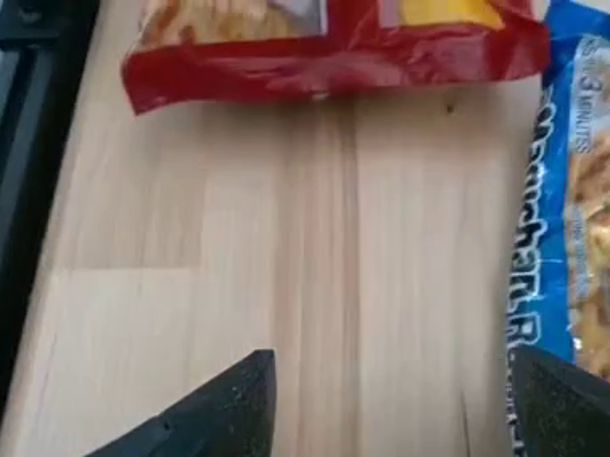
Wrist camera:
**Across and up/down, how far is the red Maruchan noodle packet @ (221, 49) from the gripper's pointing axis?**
left by 4.5cm and up by 6.7cm

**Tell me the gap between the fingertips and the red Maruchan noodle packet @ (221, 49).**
~10.3cm

